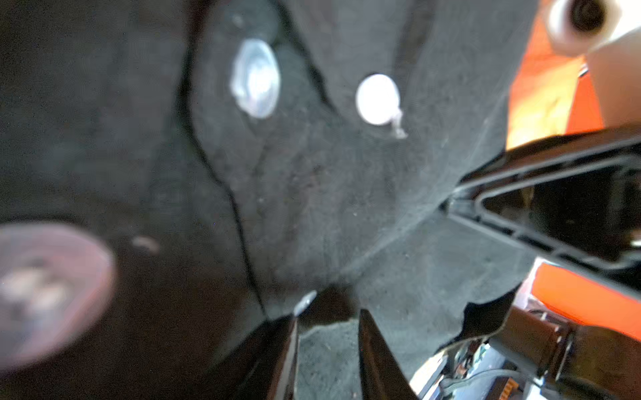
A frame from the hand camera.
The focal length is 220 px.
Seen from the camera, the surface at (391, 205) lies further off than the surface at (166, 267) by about 1 in.
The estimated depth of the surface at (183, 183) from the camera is 2 in.
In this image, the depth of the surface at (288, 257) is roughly 3 in.
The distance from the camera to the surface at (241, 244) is 3 in.
